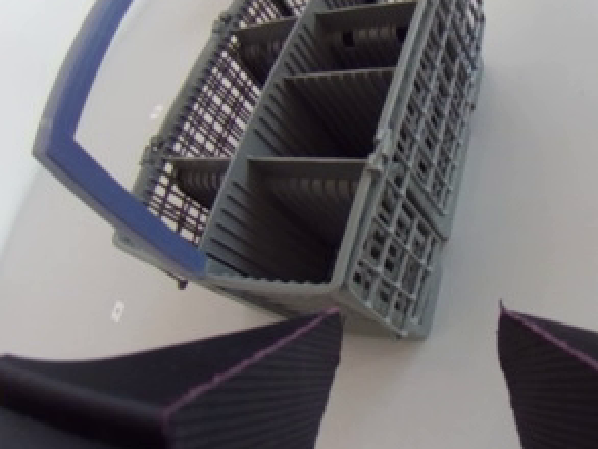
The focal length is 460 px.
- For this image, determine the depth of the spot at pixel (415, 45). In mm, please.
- That's 198 millimetres.
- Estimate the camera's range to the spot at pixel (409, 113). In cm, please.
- 19.6 centimetres from the camera.
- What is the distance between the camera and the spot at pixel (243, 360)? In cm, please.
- Depth: 6.6 centimetres.
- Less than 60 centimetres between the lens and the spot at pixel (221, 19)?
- Yep.
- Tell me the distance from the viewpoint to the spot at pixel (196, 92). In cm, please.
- Around 27.8 centimetres.
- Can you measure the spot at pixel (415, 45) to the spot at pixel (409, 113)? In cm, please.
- About 3.4 centimetres.
